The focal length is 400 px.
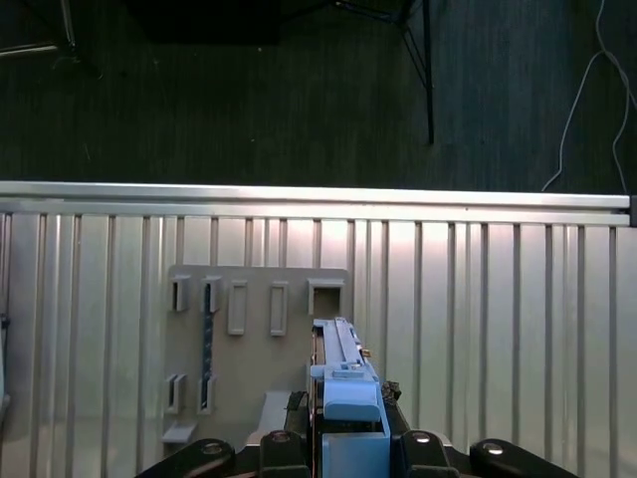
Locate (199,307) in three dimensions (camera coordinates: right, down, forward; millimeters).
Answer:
(-134, 71, 442)

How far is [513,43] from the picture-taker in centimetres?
128.8

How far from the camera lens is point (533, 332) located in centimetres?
46.4

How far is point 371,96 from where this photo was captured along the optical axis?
1270mm

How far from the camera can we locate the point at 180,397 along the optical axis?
0.43 m

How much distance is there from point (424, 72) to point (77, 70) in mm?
1104

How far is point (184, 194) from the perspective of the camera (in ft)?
1.48

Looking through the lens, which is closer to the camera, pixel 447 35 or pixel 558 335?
pixel 558 335

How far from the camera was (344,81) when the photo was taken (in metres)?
1.27

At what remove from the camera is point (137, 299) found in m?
0.45

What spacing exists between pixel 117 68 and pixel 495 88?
4.032 feet

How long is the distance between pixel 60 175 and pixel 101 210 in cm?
100.1

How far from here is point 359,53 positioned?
1.27 metres

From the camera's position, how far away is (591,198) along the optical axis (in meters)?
0.47

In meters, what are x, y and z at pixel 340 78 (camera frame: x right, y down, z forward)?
(0.072, -0.535, 1.269)

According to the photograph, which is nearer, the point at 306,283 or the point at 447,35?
the point at 306,283

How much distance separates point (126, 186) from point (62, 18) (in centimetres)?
104.7

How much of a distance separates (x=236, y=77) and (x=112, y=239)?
3.185ft

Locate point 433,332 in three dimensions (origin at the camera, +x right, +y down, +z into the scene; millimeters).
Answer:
(135, 104, 461)

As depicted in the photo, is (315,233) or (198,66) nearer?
(315,233)

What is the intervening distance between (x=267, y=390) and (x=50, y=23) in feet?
3.89
